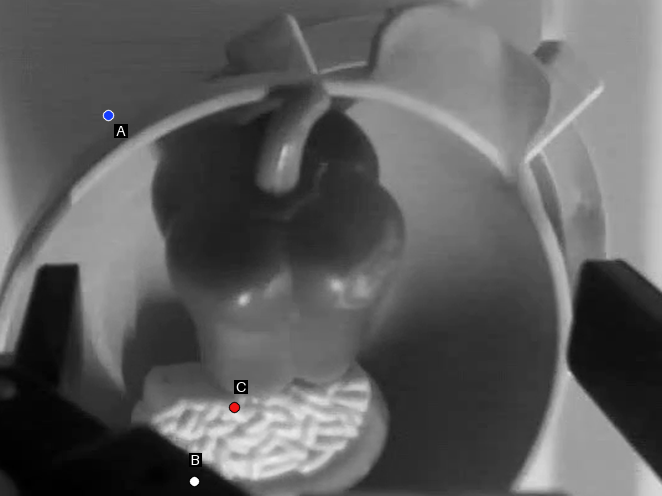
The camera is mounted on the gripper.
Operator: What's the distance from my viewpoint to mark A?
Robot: Close to 23.4 cm.
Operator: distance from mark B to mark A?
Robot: I'd say 16.1 cm.
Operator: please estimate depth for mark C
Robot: Depth: 18.9 cm.
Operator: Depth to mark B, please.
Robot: Mark B sits about 9.0 cm away.
